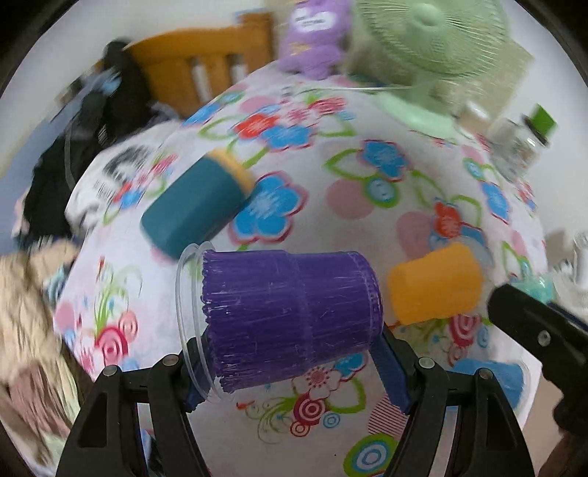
What's farther from the viewpoint: the point at (160, 297) or the point at (339, 414)? Tell me briefly.

The point at (160, 297) is deeper.

Estimate depth: the point at (259, 404). Tell me briefly.

Estimated at 16.6 cm.

How much distance lies between the point at (365, 210) and the point at (160, 297), point to point? Tell me briefly.

Looks like 24.0 cm.

Find the distance between the point at (365, 210) and the camera. Tell me briefly.

It's roughly 24.1 cm from the lens.

What distance is the point at (311, 149) from the camera at? Tell me briefly.

Depth: 27.6 cm.

